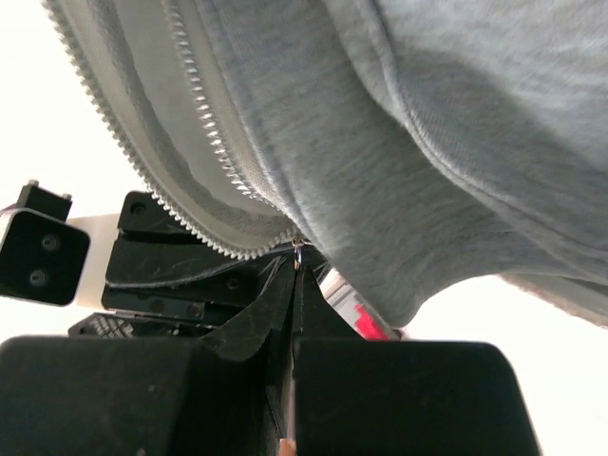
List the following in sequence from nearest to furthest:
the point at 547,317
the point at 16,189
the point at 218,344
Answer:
the point at 218,344, the point at 547,317, the point at 16,189

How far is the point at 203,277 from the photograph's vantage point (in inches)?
7.27

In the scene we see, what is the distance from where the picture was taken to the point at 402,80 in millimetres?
93

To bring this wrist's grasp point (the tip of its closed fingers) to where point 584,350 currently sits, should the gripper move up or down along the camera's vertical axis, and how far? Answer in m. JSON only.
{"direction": "down", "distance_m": 0.033}

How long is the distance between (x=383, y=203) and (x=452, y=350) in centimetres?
7.9

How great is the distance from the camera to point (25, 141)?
581 millimetres

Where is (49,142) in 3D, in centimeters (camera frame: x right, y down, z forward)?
(-42.2, -13.2, 59.2)

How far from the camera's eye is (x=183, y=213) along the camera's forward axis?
0.122m

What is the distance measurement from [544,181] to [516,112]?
1.6cm

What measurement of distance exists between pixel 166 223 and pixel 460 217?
0.145m

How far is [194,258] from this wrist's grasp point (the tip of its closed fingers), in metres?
0.060

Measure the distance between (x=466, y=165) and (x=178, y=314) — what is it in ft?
0.537

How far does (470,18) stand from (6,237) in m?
0.208

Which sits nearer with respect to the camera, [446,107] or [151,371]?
[151,371]

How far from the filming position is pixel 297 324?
87mm

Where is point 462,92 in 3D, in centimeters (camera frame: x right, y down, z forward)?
(3.4, -3.0, 8.5)

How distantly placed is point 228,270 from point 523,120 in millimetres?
146

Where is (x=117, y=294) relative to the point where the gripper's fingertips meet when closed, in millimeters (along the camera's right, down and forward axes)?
(-93, 16, 39)

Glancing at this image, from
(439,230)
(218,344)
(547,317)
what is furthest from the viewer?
(547,317)

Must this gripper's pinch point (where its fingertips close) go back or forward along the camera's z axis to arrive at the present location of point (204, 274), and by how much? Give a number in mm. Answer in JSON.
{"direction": "forward", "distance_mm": 33}

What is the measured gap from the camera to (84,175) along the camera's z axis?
61.8cm

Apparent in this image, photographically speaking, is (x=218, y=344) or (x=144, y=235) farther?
(x=144, y=235)

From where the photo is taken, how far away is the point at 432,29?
84mm

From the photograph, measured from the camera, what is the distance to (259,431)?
6.3 centimetres

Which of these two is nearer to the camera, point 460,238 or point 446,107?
point 446,107

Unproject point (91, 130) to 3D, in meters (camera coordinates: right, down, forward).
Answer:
(-0.361, -0.155, 0.603)

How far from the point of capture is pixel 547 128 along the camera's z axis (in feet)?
0.240
